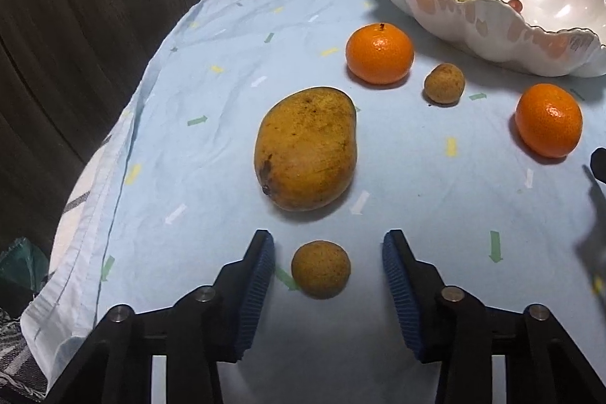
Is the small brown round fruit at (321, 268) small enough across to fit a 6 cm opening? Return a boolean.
True
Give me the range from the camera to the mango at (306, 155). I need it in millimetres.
About 120 mm from the camera.
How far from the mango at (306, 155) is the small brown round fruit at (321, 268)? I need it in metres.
approx 0.044 m
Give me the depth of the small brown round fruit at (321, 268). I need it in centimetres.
The camera is 10.6 cm from the small brown round fruit at (321, 268).
